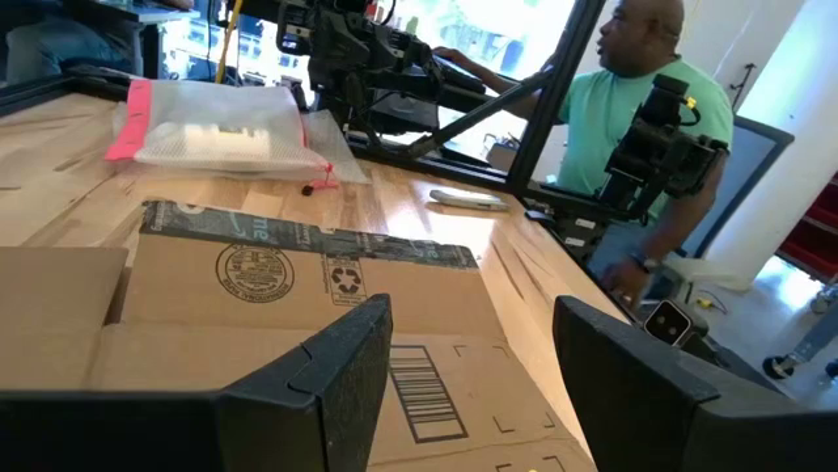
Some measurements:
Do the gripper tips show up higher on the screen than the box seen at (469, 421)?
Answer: yes
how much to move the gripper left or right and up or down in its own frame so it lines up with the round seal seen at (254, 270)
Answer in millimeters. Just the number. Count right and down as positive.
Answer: (-128, 65)
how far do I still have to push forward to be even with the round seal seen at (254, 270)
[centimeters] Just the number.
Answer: 17
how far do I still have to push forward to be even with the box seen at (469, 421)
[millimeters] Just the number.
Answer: 113
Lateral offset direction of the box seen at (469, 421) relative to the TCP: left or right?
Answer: right
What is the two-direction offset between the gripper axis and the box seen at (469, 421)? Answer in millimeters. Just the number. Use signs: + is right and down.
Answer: (18, 140)
